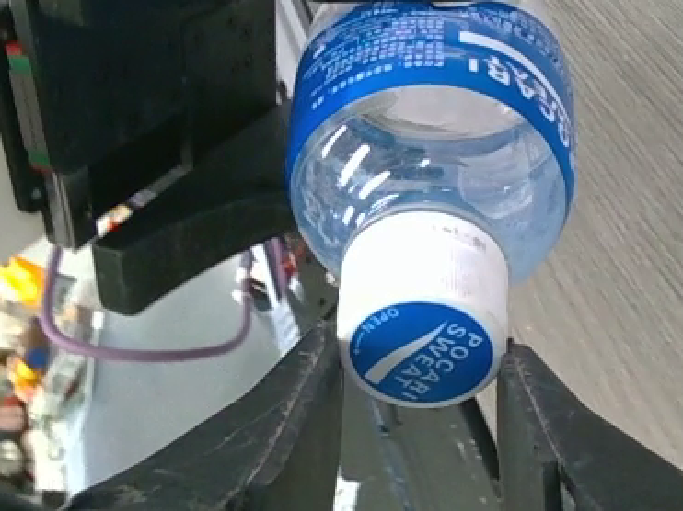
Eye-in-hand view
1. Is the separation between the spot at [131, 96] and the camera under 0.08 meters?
No.
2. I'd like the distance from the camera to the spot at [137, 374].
It's about 0.768 meters away.
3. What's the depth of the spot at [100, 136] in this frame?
Looks like 0.198 meters.
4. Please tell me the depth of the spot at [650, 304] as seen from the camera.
It's about 0.336 meters away.
